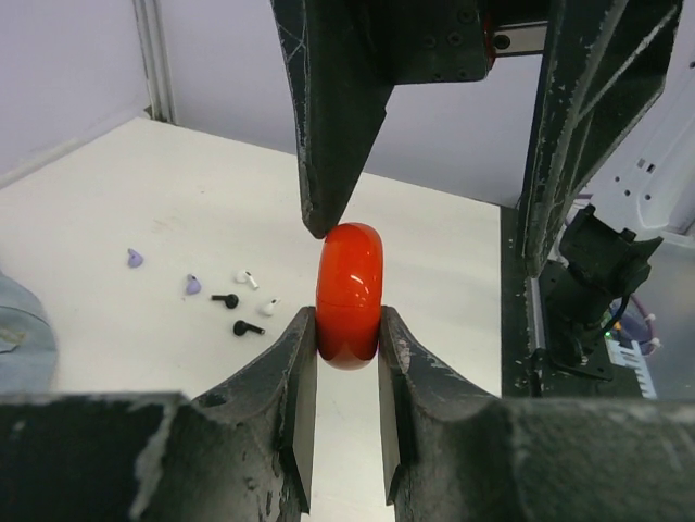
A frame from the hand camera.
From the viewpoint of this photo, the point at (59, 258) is 19.7 inches away.
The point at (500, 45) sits 5.9 inches from the camera.
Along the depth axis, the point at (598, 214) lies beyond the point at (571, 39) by 13.5 inches.
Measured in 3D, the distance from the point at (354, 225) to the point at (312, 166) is 0.9 inches.
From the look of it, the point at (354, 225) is 5.6 inches from the camera.
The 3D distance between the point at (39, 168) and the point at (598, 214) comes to 30.0 inches.
